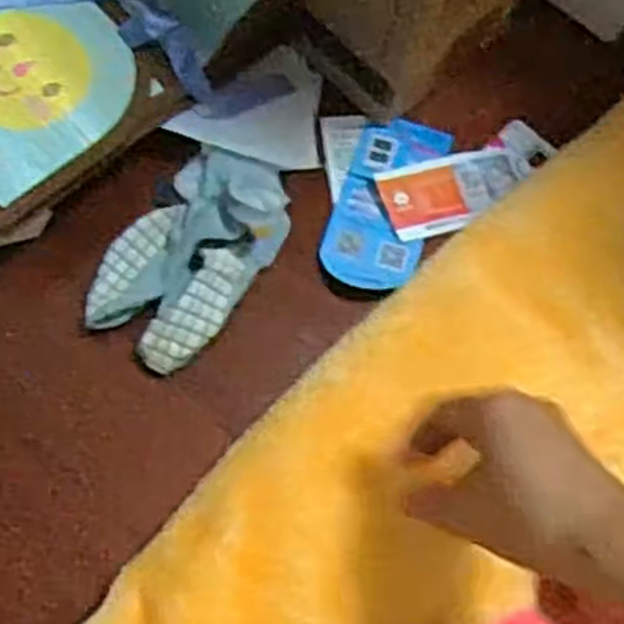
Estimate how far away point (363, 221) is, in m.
0.62
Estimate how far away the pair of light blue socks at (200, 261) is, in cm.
57.6
